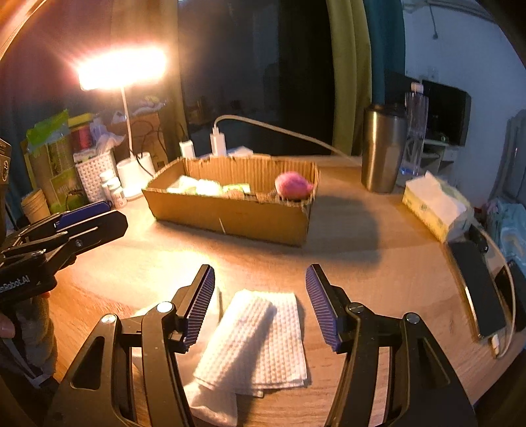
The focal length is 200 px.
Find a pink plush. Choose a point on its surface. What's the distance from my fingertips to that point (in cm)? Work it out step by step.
Where the fingertips would meet: at (261, 270), depth ≈ 12.9 cm
Pink plush: at (293, 185), depth ≈ 23.9 cm
Ahead = object depth − fingertip depth = 23.9 − 12.9 = 11.0 cm
Right of the fingertips ≈ 3.9 cm
Down from the fingertips ≈ -7.2 cm
Straight-line distance = √(ahead² + right² + down²) = √(11.0² + 3.9² + (-7.2)²) = 13.7 cm
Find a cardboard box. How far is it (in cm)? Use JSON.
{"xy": [229, 216], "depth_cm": 25.0}
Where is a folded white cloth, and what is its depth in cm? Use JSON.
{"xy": [259, 341], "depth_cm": 14.8}
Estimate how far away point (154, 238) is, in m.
0.282
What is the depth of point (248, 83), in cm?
69.9
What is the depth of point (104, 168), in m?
0.357
